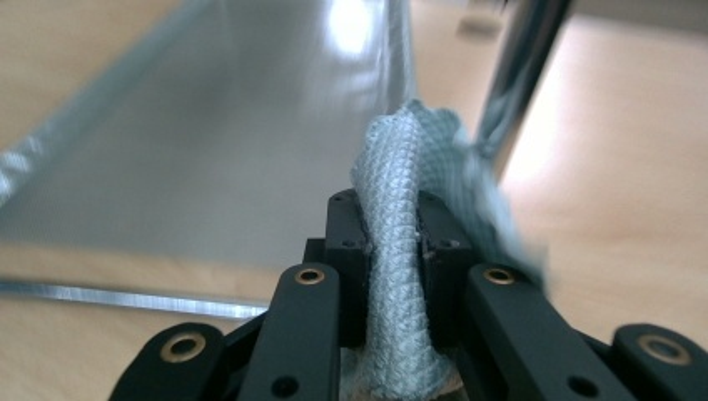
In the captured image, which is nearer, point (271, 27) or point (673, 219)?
point (673, 219)

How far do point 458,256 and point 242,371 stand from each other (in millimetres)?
47

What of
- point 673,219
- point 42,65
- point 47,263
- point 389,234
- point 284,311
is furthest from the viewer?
point 42,65

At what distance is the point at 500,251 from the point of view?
8.1 centimetres

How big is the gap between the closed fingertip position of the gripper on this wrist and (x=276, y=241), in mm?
104

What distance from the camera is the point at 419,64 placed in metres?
0.355

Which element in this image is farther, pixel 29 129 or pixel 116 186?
pixel 29 129

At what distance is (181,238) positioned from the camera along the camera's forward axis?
0.658 ft

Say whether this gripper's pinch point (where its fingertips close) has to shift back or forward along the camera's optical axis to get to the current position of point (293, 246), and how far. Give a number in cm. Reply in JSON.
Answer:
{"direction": "forward", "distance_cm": 8.6}

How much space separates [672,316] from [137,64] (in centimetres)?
43.2

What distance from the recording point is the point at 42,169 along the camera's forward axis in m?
0.235

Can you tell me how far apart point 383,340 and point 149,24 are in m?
0.457

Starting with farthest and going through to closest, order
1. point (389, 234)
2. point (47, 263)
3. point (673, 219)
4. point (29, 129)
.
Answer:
point (29, 129) > point (673, 219) > point (47, 263) > point (389, 234)

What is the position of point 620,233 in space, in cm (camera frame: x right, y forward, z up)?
(15.8, 21.3, -1.9)

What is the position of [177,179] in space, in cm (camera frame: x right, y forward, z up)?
(-11.3, 23.2, 1.3)

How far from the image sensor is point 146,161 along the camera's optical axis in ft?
0.798

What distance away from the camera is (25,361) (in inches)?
6.01

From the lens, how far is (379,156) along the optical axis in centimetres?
10.0

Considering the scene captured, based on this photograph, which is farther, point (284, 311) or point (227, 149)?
point (227, 149)

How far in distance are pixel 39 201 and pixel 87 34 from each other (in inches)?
9.98

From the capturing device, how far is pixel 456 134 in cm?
10.7

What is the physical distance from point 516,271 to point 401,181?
3.5 cm

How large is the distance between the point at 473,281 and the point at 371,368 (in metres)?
0.029

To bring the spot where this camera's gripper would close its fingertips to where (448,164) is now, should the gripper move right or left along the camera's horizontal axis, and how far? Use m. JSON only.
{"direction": "right", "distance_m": 0.019}

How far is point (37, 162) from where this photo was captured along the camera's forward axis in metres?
0.239

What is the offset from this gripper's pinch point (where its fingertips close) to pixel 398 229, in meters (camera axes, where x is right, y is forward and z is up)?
(0.002, -0.026, 0.000)

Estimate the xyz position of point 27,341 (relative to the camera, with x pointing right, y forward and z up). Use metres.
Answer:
(-0.143, 0.159, -0.062)
